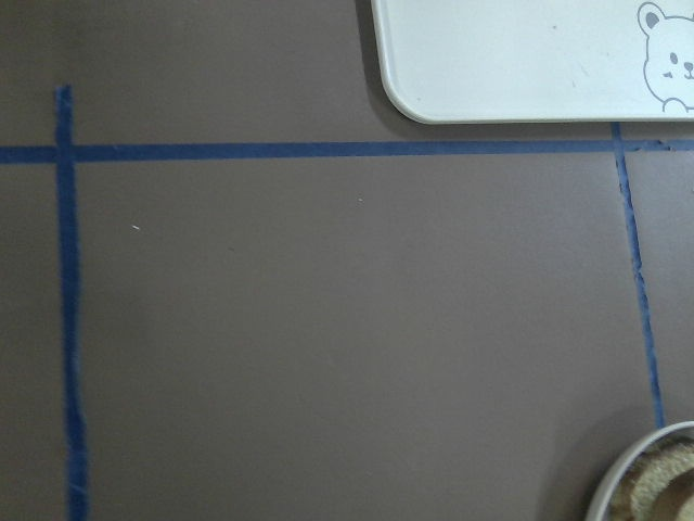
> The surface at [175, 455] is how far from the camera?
28.2 cm
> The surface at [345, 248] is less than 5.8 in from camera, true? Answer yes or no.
No
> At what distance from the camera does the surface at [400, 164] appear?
35.0 cm
